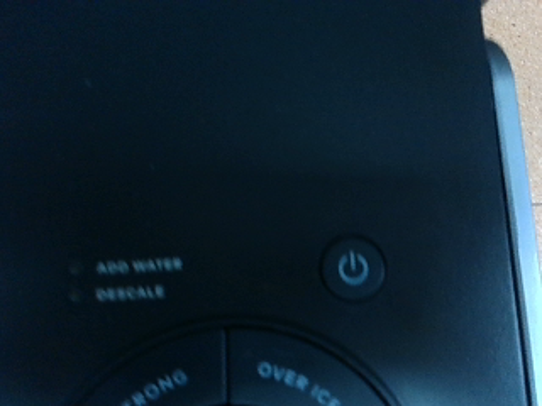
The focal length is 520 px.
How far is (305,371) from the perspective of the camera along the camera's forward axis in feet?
0.299

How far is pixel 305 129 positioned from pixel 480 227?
1.50 inches

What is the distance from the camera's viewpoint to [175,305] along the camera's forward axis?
9.3cm

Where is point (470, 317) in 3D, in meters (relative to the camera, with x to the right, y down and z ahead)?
(0.035, 0.021, 0.096)

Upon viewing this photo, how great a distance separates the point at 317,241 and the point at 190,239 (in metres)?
0.023

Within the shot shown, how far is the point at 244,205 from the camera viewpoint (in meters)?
0.096

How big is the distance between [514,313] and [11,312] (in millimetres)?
90

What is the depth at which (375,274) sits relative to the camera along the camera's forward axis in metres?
0.096

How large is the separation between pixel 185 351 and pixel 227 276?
0.048 ft

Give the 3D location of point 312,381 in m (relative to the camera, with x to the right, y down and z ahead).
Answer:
(0.006, 0.031, 0.091)

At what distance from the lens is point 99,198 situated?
9.5 centimetres

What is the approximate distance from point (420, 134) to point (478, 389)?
48 mm

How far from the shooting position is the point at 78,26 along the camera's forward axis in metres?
0.100

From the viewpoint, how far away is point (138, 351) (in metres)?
0.090

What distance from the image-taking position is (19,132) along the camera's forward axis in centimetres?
9.6

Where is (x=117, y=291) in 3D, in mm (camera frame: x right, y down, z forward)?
(-29, 16, 92)

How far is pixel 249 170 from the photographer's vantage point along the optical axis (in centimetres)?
9.8
